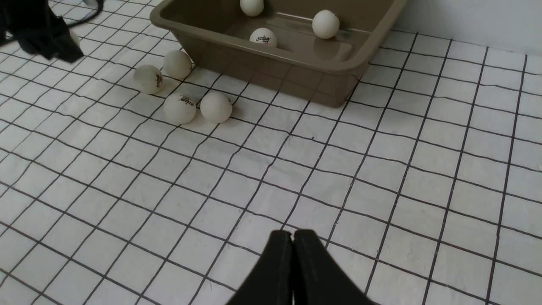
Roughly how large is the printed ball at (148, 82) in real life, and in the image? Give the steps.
True size ≈ 4.0 cm
Edges: (148, 65), (148, 93)
Apparent size = 93 − 65 = 28 px
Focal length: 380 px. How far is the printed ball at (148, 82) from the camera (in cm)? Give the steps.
Distance from the camera = focal length × true size ÷ apparent size = 380 × 4.0 ÷ 28 = 54.3 cm
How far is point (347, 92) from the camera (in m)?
0.486
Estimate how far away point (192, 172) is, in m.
0.465
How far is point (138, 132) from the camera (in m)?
0.521
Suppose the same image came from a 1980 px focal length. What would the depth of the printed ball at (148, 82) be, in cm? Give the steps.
Distance from the camera = focal length × true size ÷ apparent size = 1980 × 4.0 ÷ 28 = 282.9 cm
